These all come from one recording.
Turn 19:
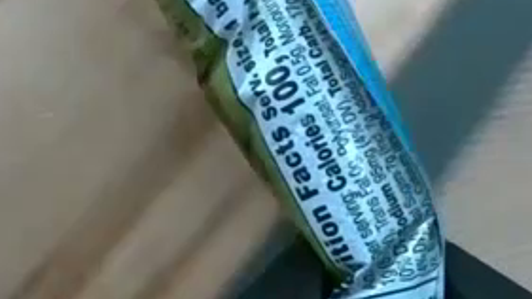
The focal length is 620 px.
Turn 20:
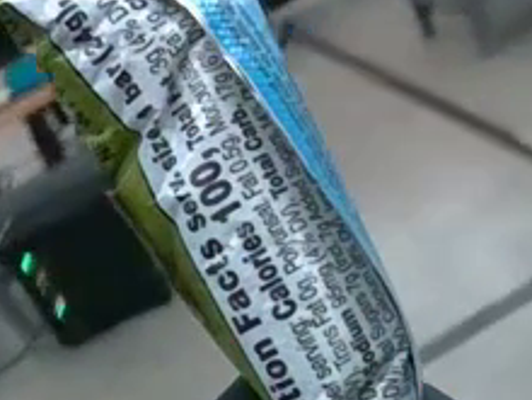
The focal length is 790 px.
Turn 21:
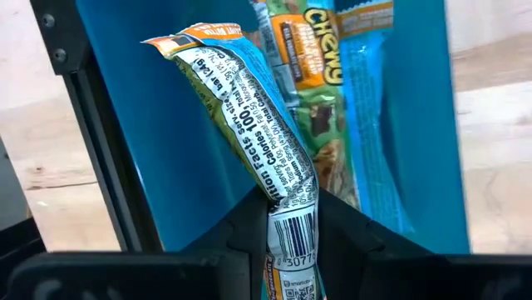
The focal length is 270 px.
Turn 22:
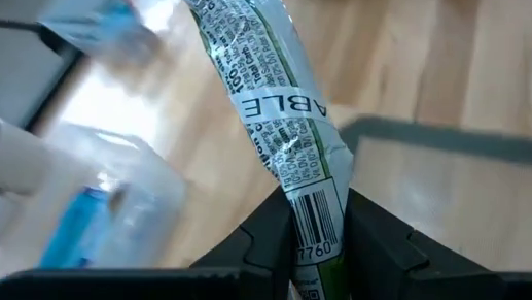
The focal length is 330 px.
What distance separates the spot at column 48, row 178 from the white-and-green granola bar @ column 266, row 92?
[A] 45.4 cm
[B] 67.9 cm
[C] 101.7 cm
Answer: A
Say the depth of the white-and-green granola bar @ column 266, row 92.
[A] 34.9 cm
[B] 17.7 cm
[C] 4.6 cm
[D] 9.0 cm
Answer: D
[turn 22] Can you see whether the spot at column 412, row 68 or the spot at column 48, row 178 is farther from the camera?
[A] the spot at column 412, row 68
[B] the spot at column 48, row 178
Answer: B
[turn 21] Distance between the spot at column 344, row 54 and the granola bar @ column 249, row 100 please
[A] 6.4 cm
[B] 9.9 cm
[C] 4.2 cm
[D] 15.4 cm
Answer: A
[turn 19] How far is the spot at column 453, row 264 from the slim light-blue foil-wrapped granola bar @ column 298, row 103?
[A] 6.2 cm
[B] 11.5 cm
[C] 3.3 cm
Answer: C
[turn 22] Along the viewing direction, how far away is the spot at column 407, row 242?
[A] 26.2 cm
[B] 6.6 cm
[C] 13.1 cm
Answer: B
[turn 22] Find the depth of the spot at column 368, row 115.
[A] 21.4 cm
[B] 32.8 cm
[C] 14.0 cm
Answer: B
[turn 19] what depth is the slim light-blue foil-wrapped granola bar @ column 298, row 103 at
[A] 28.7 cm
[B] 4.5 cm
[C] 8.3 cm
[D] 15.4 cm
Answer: C
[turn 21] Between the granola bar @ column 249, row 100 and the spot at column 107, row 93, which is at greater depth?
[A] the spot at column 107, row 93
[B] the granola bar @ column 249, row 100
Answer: A
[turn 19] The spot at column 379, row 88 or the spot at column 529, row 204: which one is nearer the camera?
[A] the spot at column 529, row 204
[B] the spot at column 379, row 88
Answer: B
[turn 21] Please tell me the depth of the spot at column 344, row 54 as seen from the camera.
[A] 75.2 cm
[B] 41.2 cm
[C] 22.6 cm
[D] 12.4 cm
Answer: D
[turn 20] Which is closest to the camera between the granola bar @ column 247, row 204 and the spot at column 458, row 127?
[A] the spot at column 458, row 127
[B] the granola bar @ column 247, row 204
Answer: B
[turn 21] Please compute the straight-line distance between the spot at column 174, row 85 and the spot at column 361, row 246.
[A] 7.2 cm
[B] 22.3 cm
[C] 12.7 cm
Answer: C
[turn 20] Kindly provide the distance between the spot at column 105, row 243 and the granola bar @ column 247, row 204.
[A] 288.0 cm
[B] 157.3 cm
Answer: A
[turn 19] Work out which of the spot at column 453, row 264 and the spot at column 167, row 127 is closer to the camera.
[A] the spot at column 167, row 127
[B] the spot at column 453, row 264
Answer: B
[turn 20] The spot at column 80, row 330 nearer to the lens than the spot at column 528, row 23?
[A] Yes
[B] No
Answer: A
